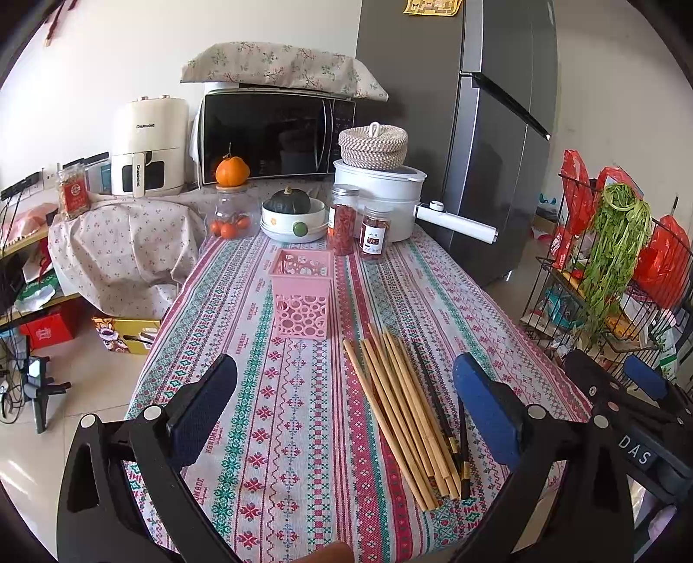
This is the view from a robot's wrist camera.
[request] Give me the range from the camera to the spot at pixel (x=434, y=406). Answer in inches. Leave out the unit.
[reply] 10.6
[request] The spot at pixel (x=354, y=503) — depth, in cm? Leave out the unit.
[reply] 16.7
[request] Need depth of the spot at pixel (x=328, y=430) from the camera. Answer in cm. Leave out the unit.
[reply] 23.8
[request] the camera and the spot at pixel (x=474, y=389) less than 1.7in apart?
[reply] No.
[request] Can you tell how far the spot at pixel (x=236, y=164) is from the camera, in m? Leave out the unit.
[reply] 0.518
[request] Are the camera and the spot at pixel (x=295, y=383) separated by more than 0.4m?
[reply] No.
